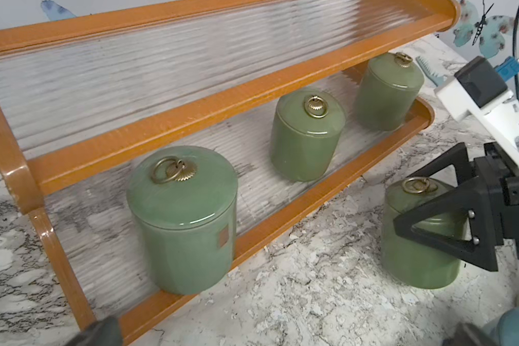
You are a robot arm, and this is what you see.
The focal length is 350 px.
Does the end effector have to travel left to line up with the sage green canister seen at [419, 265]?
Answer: Nope
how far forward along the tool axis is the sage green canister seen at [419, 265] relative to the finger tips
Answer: 6.4 inches
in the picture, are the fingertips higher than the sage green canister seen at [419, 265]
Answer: Nope
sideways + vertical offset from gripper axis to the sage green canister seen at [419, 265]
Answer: Right 4.9 inches, then down 5.6 inches
